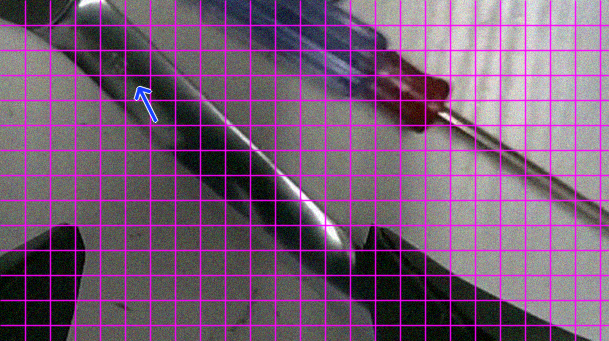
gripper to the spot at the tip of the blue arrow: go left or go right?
left
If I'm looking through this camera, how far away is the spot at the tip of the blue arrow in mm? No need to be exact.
164
